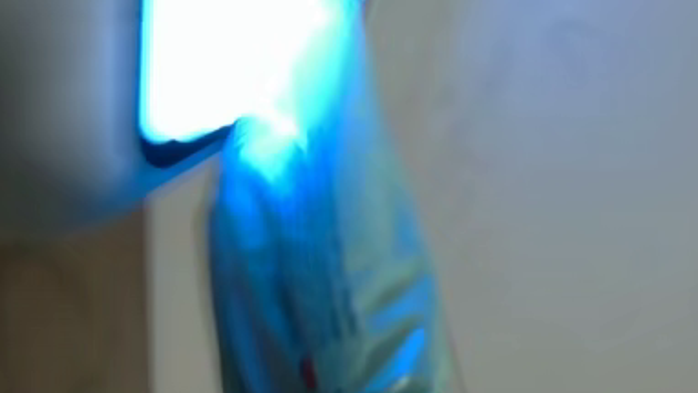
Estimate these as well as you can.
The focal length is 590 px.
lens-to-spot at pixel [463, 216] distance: 29.3 centimetres
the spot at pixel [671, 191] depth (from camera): 26.1 centimetres
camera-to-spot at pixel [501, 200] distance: 28.2 centimetres
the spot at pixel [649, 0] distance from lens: 21.3 centimetres
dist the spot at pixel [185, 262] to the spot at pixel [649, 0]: 27.8 centimetres
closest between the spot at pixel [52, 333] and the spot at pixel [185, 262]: The spot at pixel [52, 333]
